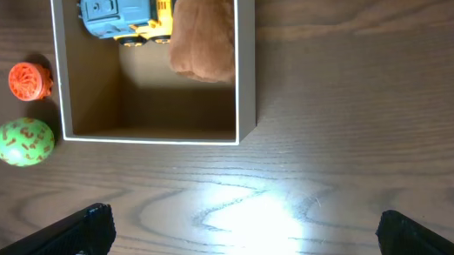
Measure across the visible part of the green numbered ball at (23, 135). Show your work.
Actual size ≈ 6.4 cm
Edge pixels: (23, 117), (23, 165)
Apparent size = 165 − 117 = 48 px
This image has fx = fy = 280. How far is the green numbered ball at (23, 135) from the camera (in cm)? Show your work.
Depth = focal length × actual size ÷ apparent size = 280 × 6.4 ÷ 48 = 37.3 cm
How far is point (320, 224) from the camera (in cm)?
35.5
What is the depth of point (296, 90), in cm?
34.0
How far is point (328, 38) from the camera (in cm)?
32.5
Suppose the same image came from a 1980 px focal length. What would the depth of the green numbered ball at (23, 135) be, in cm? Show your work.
Depth = focal length × actual size ÷ apparent size = 1980 × 6.4 ÷ 48 = 264.0 cm
